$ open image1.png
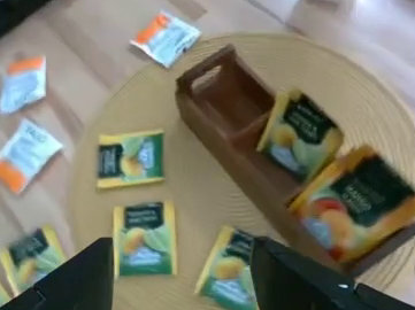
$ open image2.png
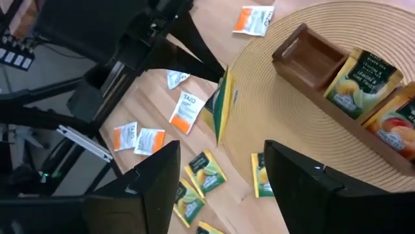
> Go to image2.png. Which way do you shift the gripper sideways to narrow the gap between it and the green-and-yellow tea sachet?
Right.
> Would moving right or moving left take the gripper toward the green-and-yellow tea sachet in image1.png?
Right.
